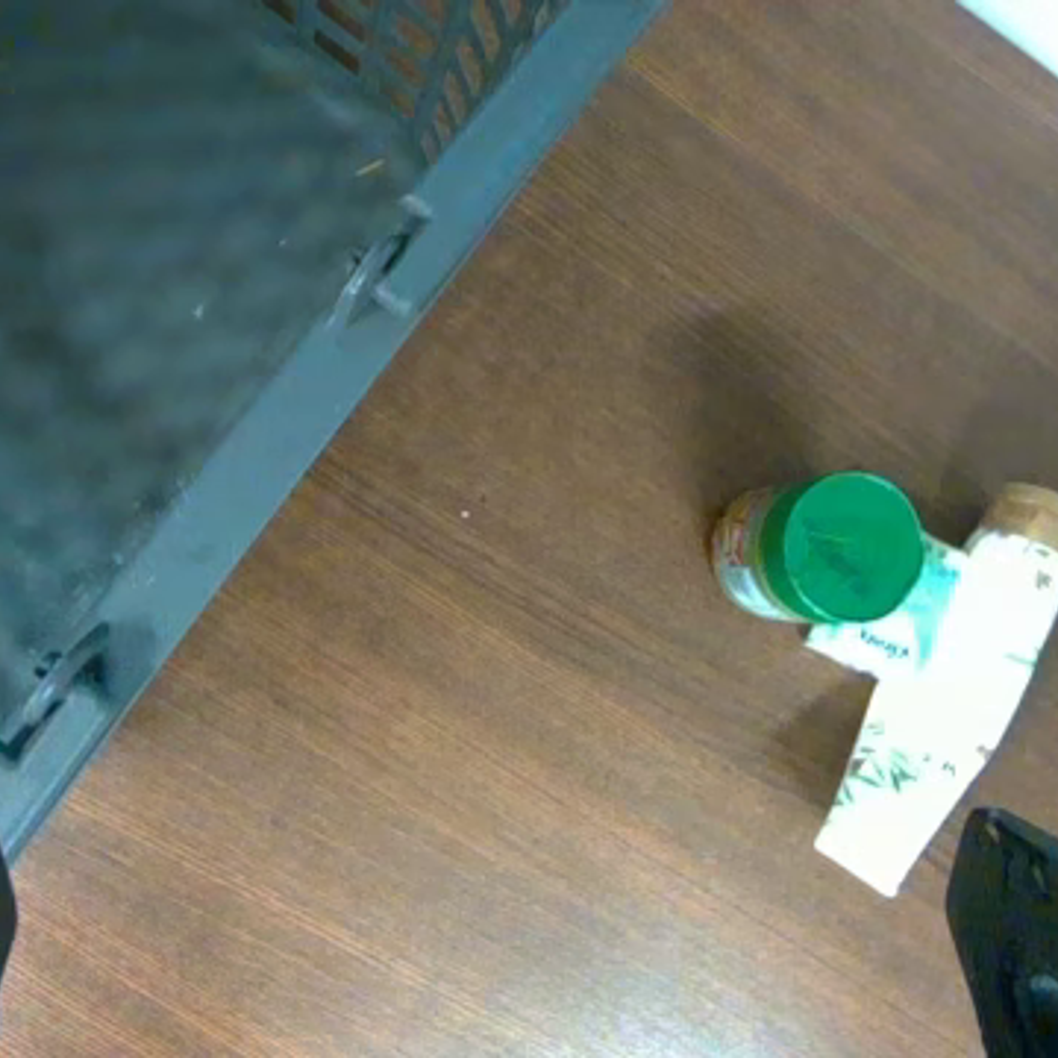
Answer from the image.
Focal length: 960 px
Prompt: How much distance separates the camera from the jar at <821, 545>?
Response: Approximately 406 millimetres.

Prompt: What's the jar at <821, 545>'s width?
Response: Approximately 60 millimetres.

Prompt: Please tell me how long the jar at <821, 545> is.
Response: Approximately 95 millimetres.

